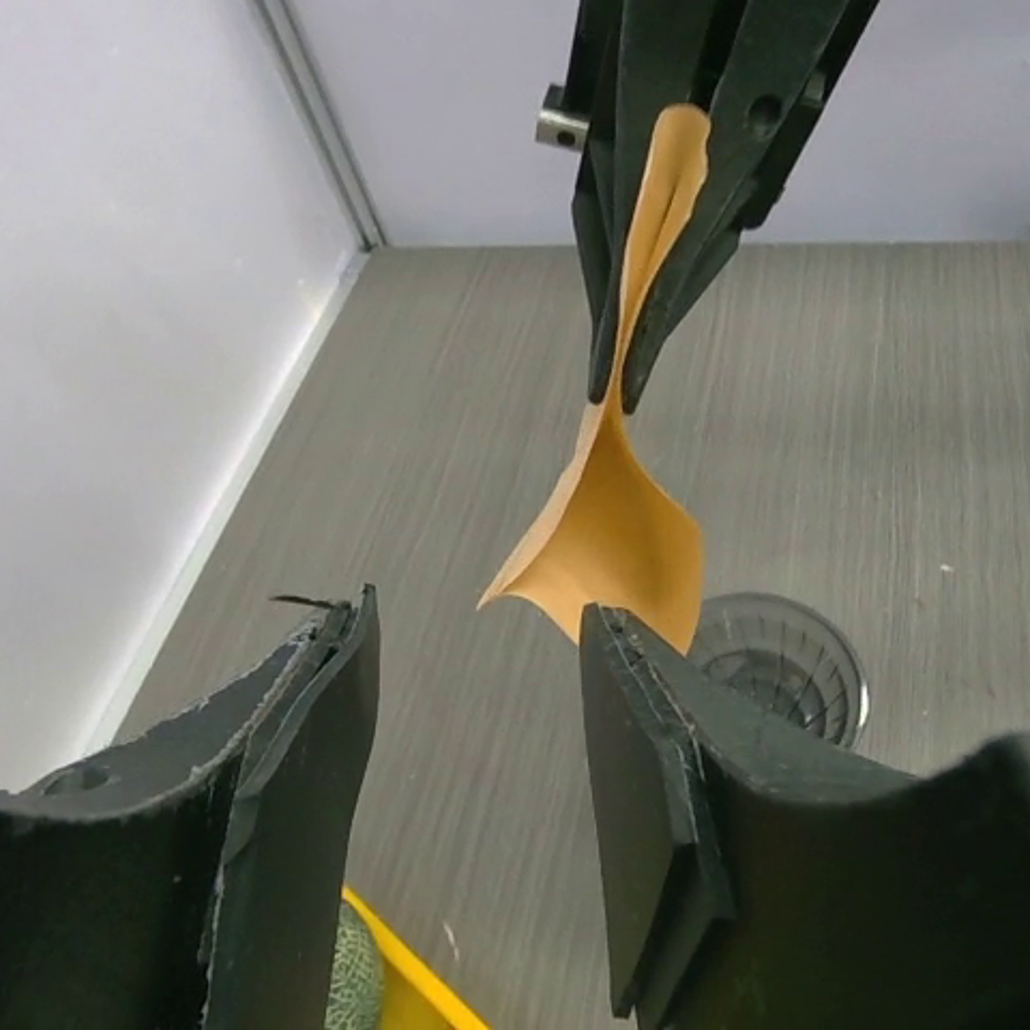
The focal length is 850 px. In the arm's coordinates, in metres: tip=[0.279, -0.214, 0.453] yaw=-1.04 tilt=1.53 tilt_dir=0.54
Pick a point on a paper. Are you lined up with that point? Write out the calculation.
Paper: at (612, 541)
Going straight down, the gripper lands at: (697, 992)
Offset right in the picture ≈ 0.022 m (measured in the arm's xy plane; from this camera angle, the point appears left of the landing spot)
Offset up in the picture ≈ 0.031 m
Picture right, in the arm's axes = (cos(yaw), sin(yaw)) = (cos(-1.04), sin(-1.04)) = (0.506, -0.862)
Picture up, in the arm's axes = (-sin(yaw), cos(yaw)) = (0.862, 0.506)
Move = offset right × picture right + offset up × picture up = 0.022 × (0.506, -0.862) + 0.031 × (0.862, 0.506) = (0.038, -0.003) m
Target = tip + move = (0.279, -0.214) + (0.038, -0.003) = (0.317, -0.217) m
Length of the move = √(0.038² + (-0.003)²) = 0.038 m
Lined up (within 0.02 m)? 0.038 ≥ 0.02, so no
